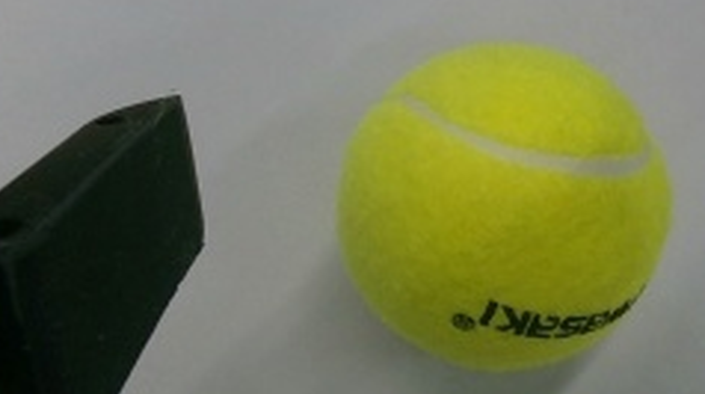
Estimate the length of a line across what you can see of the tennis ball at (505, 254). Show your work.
Physical size ≈ 6.0 cm
Edge pixels: (505, 45), (505, 368)
Apparent size = 368 - 45 = 323 px
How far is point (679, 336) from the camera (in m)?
0.162
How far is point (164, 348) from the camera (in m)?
0.150
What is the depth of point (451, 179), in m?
0.105
